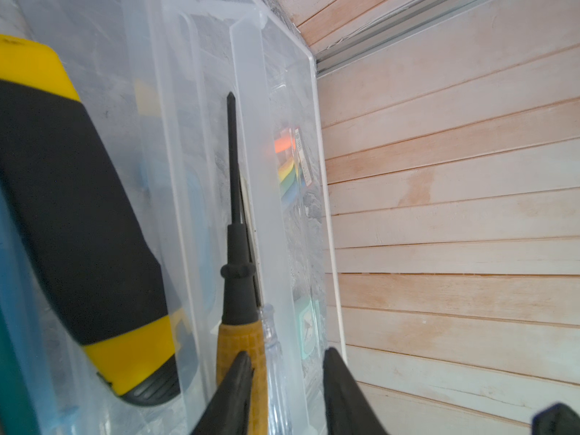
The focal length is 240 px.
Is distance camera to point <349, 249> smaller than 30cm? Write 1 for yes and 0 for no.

0

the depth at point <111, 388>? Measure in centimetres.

~9.2cm

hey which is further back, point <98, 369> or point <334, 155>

point <334, 155>

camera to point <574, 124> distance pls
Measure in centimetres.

~36.8cm

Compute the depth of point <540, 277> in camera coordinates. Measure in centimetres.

~37.2cm

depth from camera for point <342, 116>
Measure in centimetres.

~55.7cm

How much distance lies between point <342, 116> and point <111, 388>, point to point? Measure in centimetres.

~57.1cm

